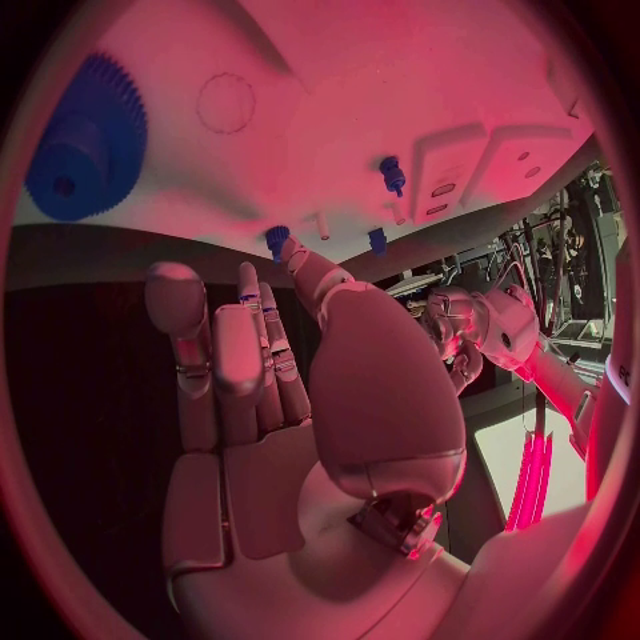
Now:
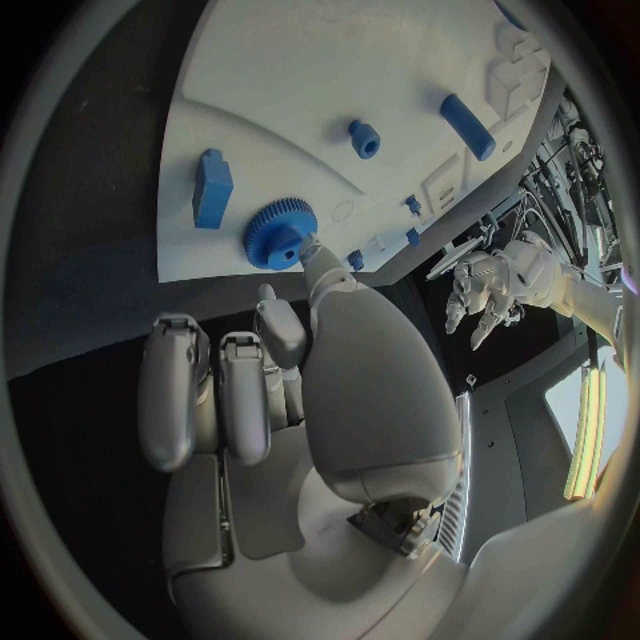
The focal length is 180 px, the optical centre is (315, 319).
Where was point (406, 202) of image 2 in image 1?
[382, 164]
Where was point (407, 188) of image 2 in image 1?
[390, 133]
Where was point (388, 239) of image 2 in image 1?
[338, 227]
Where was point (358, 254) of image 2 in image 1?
[284, 232]
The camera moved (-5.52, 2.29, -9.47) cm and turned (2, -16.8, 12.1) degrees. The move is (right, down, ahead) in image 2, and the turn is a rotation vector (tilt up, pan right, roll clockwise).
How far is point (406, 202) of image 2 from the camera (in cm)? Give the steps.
Match in image 1: (382, 164)
Lens distortion: too large to triangulate
Depth ≈ 18.2 cm
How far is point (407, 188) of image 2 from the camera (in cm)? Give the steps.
Match in image 1: (390, 133)
Lens distortion: too large to triangulate
Depth ≈ 16.0 cm
